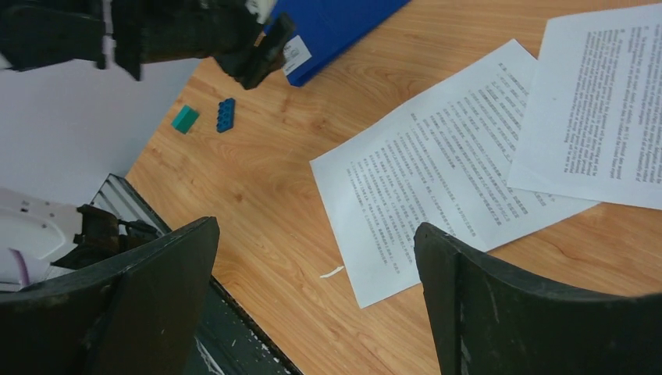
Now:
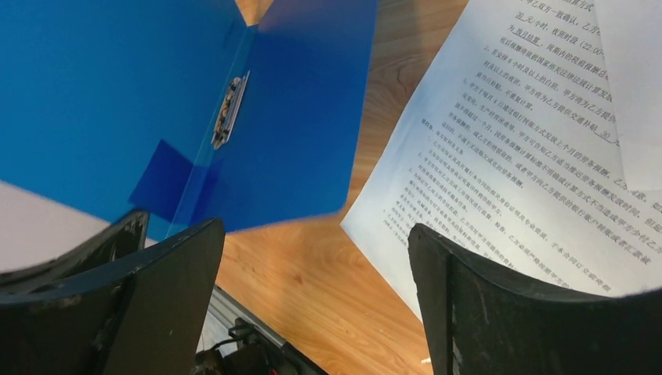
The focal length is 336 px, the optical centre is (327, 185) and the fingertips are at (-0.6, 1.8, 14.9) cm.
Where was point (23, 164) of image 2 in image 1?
out of view
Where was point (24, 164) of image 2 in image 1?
out of view
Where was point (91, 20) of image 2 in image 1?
out of view
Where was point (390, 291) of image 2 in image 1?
[324, 219]
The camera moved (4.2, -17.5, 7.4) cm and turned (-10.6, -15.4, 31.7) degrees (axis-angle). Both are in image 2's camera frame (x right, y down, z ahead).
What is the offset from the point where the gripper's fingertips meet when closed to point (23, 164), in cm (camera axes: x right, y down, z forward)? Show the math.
Match in image 1: out of view, so can't triangulate
Estimated depth ~ 23.4 cm
Right of the camera ~ -21.5 cm
Down from the camera ~ -1.5 cm
From the fingertips = (right, down, depth) - fingertips = (-21.5, -1.5, 23.4) - (-0.6, 1.8, 14.9) = (-20.9, -3.3, 8.5) cm
If I closed now, would that point be between the fingertips? no
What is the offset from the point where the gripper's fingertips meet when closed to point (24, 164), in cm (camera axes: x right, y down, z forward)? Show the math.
Match in image 1: out of view, so can't triangulate
Estimated depth ~ 23.4 cm
Right of the camera ~ -21.4 cm
Down from the camera ~ -1.5 cm
From the fingertips = (right, down, depth) - fingertips = (-21.4, -1.5, 23.4) - (-0.6, 1.8, 14.9) = (-20.8, -3.3, 8.5) cm
If I closed now, would that point be between the fingertips? no
